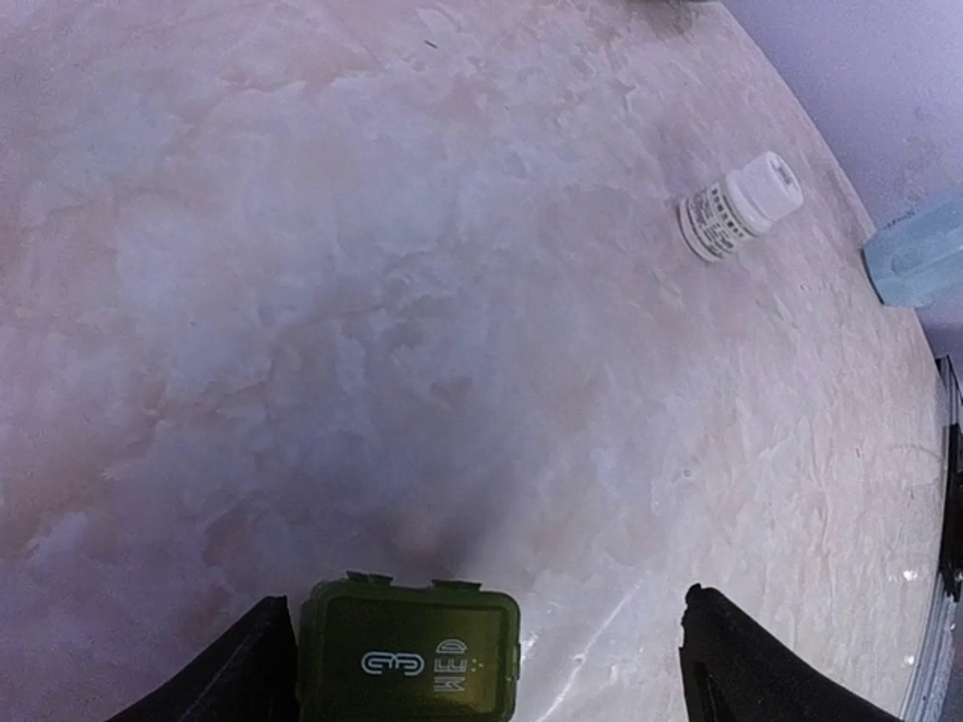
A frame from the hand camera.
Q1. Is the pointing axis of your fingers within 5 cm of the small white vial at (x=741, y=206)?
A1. no

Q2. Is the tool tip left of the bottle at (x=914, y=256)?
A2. yes

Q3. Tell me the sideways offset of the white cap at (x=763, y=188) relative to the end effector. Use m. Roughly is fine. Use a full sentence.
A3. Taken left-right from the claw, the white cap at (x=763, y=188) is located 0.11 m right.

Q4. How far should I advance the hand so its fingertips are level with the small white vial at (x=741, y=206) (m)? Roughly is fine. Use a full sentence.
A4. To be level with the small white vial at (x=741, y=206), the gripper must still advance 0.13 m.

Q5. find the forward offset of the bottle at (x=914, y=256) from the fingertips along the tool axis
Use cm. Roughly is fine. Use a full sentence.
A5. The fingertips would draw level with the bottle at (x=914, y=256) after a forward move of 24 cm.

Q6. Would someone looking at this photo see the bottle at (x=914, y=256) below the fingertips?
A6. No.

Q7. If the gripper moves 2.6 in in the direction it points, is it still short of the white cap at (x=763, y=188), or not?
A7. yes

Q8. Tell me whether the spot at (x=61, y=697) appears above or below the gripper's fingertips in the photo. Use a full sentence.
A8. In the photo, the spot at (x=61, y=697) is below the gripper's fingertips.

